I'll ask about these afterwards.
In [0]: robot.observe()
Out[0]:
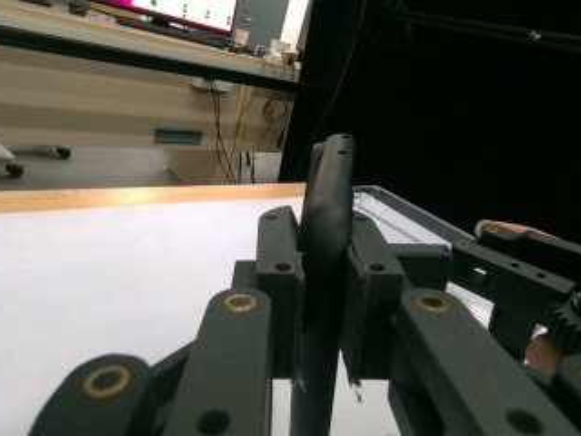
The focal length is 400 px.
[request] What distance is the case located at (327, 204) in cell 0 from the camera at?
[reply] 97 mm
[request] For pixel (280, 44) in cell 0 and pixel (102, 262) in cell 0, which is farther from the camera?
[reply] pixel (280, 44) in cell 0
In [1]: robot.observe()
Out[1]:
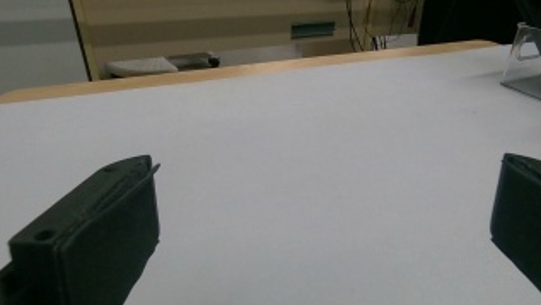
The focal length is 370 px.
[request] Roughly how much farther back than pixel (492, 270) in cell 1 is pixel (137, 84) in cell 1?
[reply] 268 mm
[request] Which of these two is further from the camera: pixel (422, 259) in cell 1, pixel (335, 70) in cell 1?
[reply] pixel (335, 70) in cell 1
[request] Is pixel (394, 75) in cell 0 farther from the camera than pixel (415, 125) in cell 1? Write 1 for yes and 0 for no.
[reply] 1
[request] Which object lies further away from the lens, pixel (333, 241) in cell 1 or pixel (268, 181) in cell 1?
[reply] pixel (268, 181) in cell 1
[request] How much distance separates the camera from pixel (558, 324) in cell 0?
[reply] 154 mm
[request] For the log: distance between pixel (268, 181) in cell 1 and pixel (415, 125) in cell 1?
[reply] 165 mm
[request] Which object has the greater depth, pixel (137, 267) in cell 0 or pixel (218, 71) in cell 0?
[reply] pixel (218, 71) in cell 0
